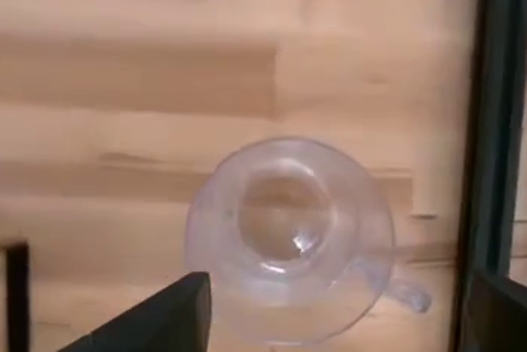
Q: lateral offset of the handle from the end effector's fingertips.
Right 4.4 cm.
In the gripper frame, how far must I translate up or down so I'm aligned with the handle?
Down 8.0 cm.
